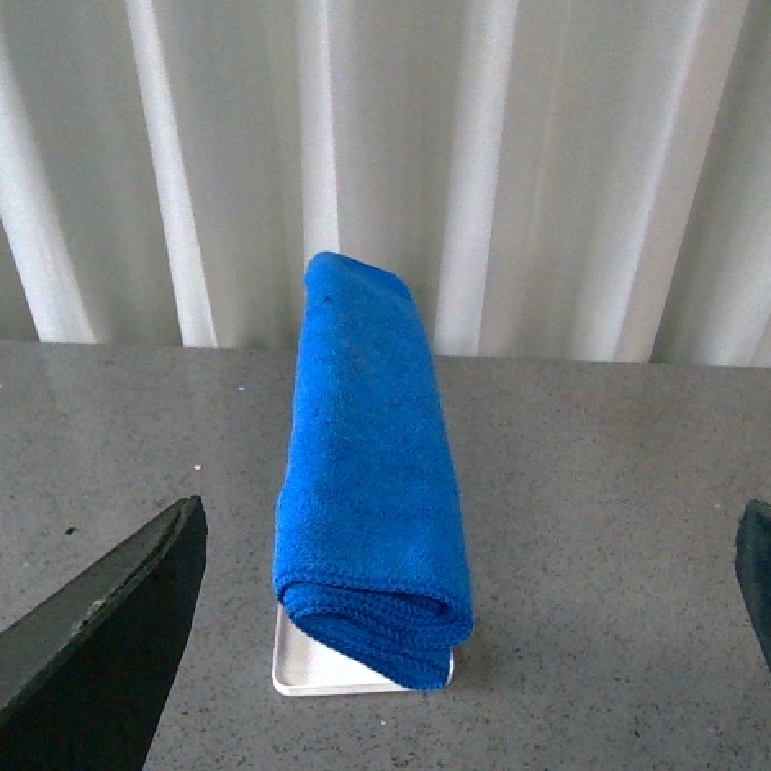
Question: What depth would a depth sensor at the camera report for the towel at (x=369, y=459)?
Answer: roughly 0.349 m

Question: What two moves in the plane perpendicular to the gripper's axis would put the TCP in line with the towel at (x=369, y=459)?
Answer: left by 0.028 m, down by 0.138 m

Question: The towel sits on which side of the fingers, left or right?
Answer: left

